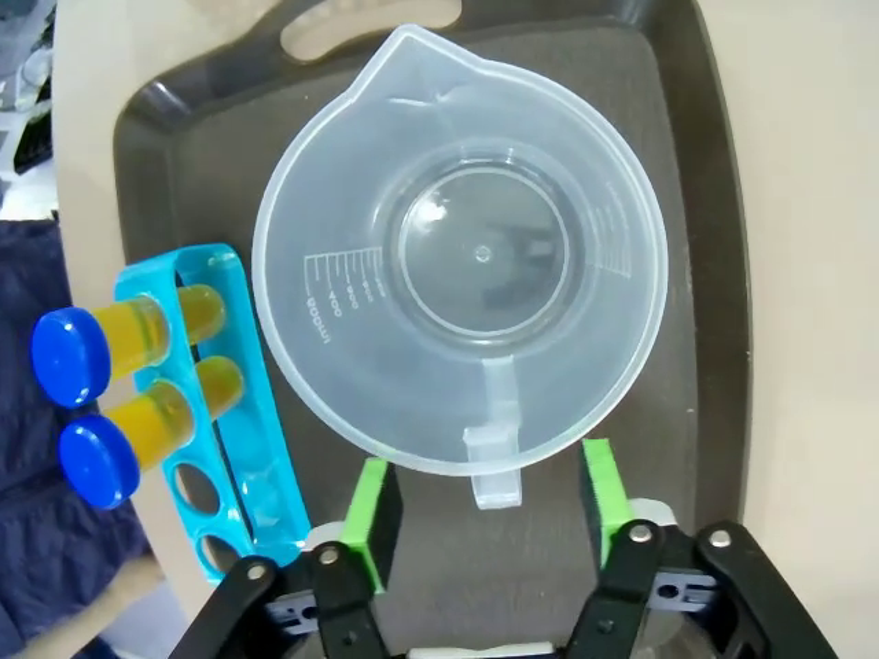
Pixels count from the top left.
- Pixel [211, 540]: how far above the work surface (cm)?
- approximately 5.7 cm
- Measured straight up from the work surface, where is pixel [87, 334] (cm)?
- approximately 11.2 cm
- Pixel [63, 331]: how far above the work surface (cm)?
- approximately 11.6 cm
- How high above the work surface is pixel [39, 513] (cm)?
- approximately 3.2 cm
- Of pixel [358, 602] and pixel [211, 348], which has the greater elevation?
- pixel [358, 602]
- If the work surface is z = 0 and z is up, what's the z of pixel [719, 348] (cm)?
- approximately 1.6 cm
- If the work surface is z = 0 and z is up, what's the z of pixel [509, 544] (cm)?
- approximately 0.0 cm
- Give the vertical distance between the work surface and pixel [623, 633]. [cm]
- approximately 16.5 cm
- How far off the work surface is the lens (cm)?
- approximately 22.6 cm
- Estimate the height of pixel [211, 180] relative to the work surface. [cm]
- approximately 0.0 cm
